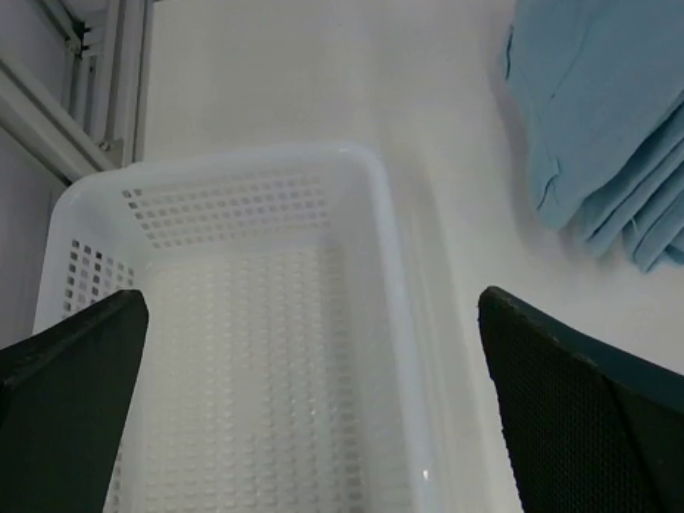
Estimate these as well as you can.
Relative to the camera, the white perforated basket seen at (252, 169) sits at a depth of 44.7 centimeters.
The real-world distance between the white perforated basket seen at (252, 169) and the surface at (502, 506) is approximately 31.2 centimeters.
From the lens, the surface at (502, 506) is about 43.2 centimeters away.
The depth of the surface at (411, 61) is 59.1 centimeters.
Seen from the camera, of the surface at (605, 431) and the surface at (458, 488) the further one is the surface at (458, 488).
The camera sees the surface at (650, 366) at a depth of 9.8 centimeters.
